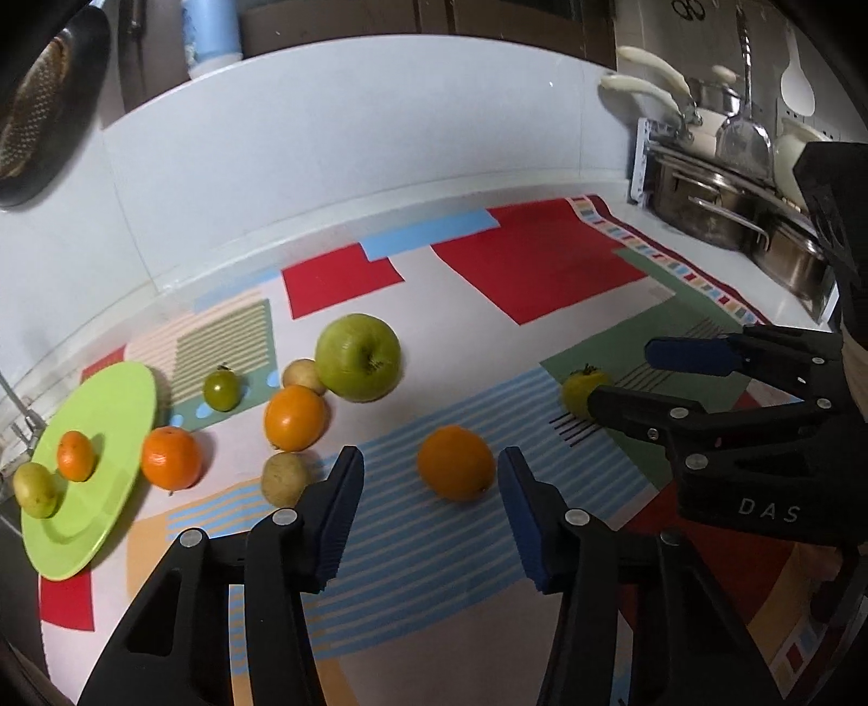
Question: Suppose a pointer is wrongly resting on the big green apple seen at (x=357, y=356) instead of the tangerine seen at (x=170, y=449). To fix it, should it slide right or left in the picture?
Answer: left

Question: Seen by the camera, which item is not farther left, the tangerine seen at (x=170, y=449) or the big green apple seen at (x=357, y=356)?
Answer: the big green apple

